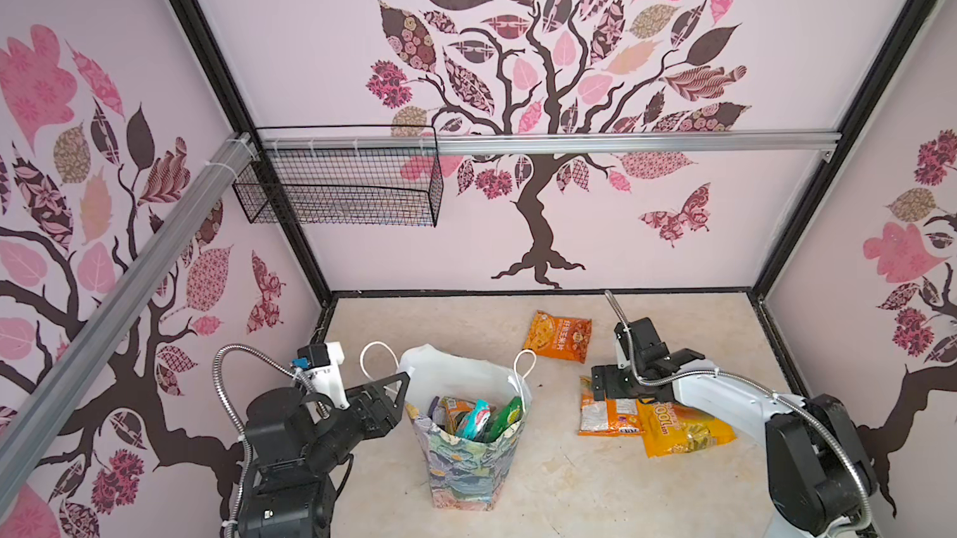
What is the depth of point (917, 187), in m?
0.789
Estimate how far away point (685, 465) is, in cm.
92.6
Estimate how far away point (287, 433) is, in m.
0.477
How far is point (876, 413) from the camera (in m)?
0.863
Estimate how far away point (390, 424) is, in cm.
61.7
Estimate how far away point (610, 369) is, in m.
0.866
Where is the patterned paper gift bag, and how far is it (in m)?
(468, 418), 0.737 m
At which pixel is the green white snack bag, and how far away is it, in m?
(512, 412), 0.772 m
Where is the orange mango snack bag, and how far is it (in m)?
(456, 409), 0.902 m
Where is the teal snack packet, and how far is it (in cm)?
(478, 425), 74.3 cm
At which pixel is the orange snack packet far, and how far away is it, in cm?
(567, 339), 110.6 cm
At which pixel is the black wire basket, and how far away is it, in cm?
(318, 189), 122.7 cm
